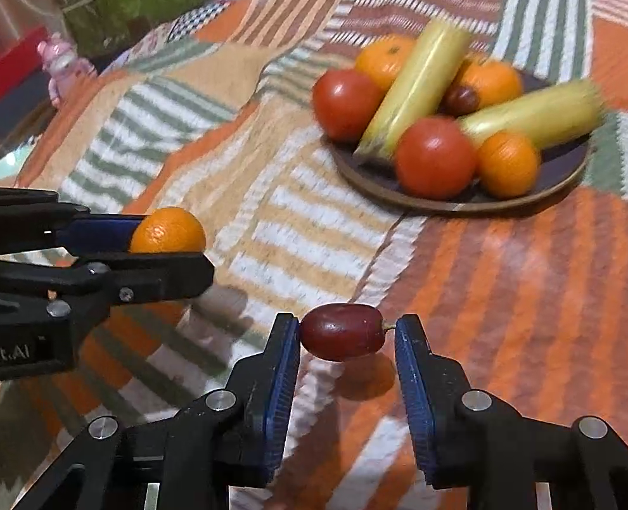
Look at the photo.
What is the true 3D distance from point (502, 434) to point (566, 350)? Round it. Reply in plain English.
Best guess: 12cm.

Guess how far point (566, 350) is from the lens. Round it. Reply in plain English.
Depth: 15cm.

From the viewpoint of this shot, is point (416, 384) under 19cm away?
Yes

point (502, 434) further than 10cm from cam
No

